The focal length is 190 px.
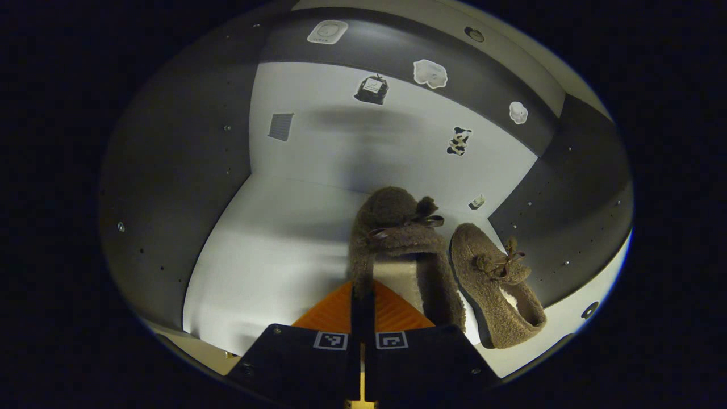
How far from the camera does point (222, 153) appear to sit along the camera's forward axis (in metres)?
0.147

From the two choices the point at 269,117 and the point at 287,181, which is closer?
the point at 269,117

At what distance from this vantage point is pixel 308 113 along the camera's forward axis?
7.58 inches

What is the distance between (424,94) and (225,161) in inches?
10.08

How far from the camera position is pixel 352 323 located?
8.3cm

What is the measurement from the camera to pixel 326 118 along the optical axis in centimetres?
20.0

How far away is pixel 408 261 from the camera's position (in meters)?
0.179

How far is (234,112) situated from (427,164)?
0.277 metres

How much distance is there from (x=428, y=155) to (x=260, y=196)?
0.247 metres

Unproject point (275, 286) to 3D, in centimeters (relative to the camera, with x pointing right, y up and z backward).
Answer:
(-8.4, -8.1, -14.1)

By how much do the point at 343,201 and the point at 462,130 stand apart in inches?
8.32

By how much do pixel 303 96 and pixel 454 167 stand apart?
24.9 centimetres

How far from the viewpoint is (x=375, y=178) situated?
0.275 metres

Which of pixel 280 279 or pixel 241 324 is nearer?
pixel 241 324

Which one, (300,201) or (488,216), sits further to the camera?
(488,216)

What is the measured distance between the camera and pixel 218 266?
127 mm

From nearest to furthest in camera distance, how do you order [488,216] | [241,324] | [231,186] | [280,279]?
[241,324] < [280,279] < [231,186] < [488,216]

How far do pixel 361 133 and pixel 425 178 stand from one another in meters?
0.132

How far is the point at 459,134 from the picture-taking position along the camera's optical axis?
0.215m

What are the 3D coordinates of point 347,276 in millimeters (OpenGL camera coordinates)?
(-19, -79, -176)

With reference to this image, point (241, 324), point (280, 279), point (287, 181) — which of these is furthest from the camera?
point (287, 181)

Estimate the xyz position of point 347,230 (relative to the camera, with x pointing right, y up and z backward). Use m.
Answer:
(-0.022, -0.029, -0.222)

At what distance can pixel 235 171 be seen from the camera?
0.626 ft
